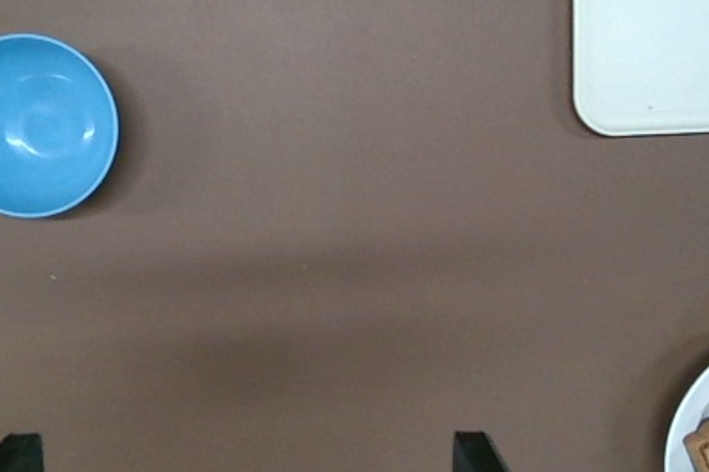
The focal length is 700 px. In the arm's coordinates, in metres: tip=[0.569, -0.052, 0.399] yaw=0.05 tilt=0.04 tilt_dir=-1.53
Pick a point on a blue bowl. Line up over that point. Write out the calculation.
Blue bowl: at (24, 109)
Spot straight below the gripper: (281, 198)
Error right in the picture: about -0.198 m
Error up in the picture: about 0.076 m
Picture right, in the arm's axes = (cos(yaw), sin(yaw)) = (cos(0.05), sin(0.05)) = (0.999, 0.050)
Picture up, in the arm's axes = (-sin(yaw), cos(yaw)) = (-0.050, 0.999)
Move = error right * picture right + error up * picture up = -0.198 * (0.999, 0.050) + 0.076 * (-0.050, 0.999) = (-0.202, 0.066) m
Goal = tip + move = (0.569, -0.052) + (-0.202, 0.066) = (0.367, 0.014) m
Distance to move = sqrt((-0.202)^2 + 0.066^2) = 0.213 m
Lined up before the move (within 0.02 m)? 0.213 >= 0.02, so no
